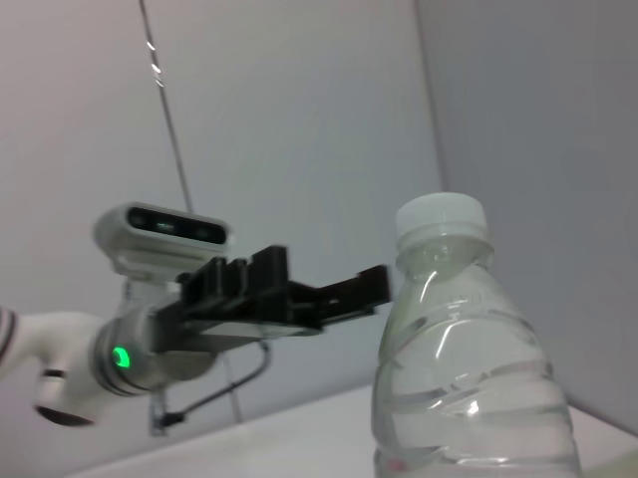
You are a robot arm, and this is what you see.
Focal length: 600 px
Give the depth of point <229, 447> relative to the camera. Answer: The depth is 0.729 m.
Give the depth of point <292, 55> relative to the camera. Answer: The depth is 0.794 m.
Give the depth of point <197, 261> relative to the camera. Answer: The depth is 0.426 m.
